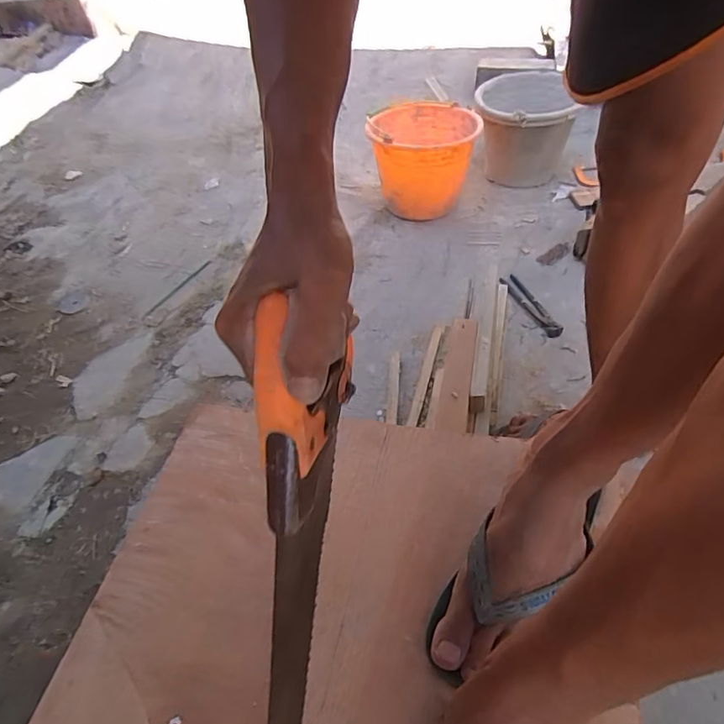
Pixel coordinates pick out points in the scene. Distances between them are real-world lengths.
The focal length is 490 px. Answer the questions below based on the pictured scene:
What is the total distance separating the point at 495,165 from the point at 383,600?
1.325 meters

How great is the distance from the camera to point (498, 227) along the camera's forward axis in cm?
130.9

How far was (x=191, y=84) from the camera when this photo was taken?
2.171 m

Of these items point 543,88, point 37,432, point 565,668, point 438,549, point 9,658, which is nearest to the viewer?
point 565,668

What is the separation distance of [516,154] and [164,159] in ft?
4.019

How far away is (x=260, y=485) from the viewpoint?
54.7cm

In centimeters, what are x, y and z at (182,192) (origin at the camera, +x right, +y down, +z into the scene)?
(-58.5, -54.2, 168.3)

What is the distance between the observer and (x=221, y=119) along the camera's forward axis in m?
2.015

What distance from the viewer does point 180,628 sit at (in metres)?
0.456

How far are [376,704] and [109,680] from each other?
242mm

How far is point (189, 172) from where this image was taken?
1.789m

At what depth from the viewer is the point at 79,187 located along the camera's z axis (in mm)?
1777

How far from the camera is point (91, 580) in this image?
0.739 metres

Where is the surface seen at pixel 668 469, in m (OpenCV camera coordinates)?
(0.125, 0.045, 0.198)

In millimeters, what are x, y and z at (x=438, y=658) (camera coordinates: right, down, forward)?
(65, 250, 393)

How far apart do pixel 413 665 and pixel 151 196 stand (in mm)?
1674

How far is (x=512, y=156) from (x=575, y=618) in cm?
140.9

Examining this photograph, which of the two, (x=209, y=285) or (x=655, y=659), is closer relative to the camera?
(x=655, y=659)

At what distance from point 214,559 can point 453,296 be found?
0.808m

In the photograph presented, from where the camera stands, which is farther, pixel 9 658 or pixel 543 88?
pixel 543 88

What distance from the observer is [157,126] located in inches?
81.70

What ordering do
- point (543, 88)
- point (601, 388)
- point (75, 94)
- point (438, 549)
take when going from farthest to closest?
point (75, 94) → point (543, 88) → point (438, 549) → point (601, 388)
